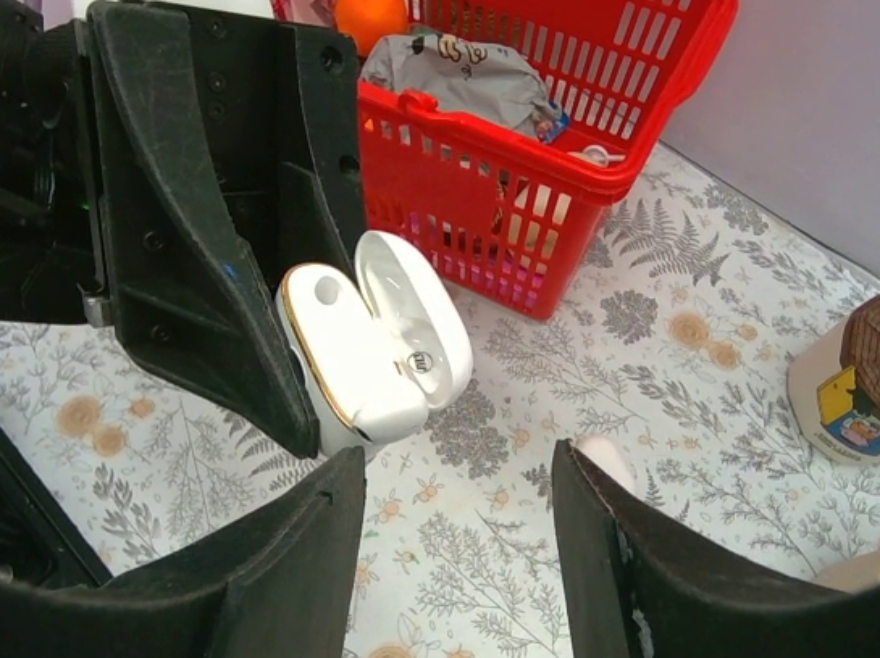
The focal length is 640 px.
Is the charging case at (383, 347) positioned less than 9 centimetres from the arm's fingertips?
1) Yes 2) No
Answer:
1) Yes
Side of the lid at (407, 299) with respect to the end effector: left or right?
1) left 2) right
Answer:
1) left
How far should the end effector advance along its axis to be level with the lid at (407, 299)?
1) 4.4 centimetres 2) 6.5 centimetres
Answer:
1) 4.4 centimetres
